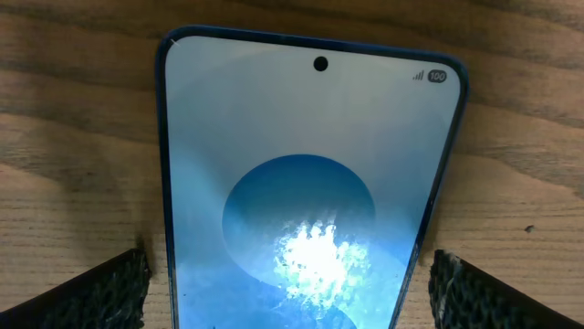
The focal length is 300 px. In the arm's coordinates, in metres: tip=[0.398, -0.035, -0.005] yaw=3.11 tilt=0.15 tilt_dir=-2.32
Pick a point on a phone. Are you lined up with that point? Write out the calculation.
Phone: pixel (310, 174)
Going straight down, the gripper lands at: (291, 270)
Gap right in the picture ≈ 0.005 m
Gap up in the picture ≈ 0.033 m
Picture right, in the arm's axes = (cos(yaw), sin(yaw)) = (cos(3.11), sin(3.11)) = (-1.000, 0.032)
Picture up, in the arm's axes = (-sin(yaw), cos(yaw)) = (-0.032, -1.000)
Move = gap right × picture right + gap up × picture up = 0.005 × (-1.000, 0.032) + 0.033 × (-0.032, -1.000) = (-0.006, -0.033) m
Target = tip + move = (0.398, -0.035) + (-0.006, -0.033) = (0.392, -0.068) m
Length of the move = √((-0.006)² + (-0.033)²) = 0.034 m
Lined up (within 0.02 m)? 0.034 ≥ 0.02, so no
